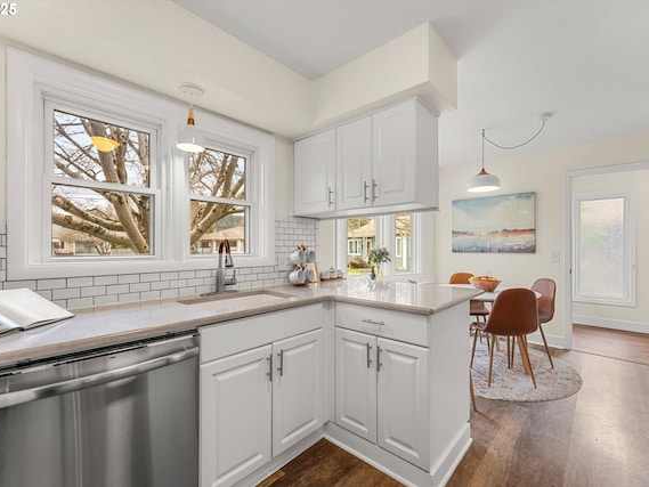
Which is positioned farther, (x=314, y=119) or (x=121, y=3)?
(x=314, y=119)

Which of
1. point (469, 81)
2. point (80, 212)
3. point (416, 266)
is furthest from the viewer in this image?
point (416, 266)

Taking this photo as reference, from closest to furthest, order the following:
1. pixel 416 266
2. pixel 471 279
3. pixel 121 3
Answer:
pixel 121 3
pixel 471 279
pixel 416 266

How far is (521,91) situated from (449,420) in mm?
2504

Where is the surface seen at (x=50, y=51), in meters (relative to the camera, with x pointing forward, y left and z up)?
(1.55, 1.33, 0.93)

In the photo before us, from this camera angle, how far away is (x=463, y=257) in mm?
4691

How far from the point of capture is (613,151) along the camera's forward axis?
3.50 metres

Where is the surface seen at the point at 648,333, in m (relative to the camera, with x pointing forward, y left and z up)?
(4.28, -4.50, -1.25)

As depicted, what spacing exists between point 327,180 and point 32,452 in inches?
81.4

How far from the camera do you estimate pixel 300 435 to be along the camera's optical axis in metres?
1.83

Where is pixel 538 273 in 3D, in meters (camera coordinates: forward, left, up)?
(4.03, -2.79, -0.38)

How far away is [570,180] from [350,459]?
408 centimetres

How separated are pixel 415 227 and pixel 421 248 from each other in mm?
338

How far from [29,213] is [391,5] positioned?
211cm

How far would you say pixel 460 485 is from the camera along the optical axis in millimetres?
1624

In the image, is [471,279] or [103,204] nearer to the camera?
[103,204]

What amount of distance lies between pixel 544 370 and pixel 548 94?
2.54 m

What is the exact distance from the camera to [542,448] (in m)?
1.89

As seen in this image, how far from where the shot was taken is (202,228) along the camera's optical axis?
229cm

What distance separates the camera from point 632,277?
4417 millimetres

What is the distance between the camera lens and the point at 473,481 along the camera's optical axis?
5.40ft

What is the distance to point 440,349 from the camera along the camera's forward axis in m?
1.67

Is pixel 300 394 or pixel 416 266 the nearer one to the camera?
pixel 300 394
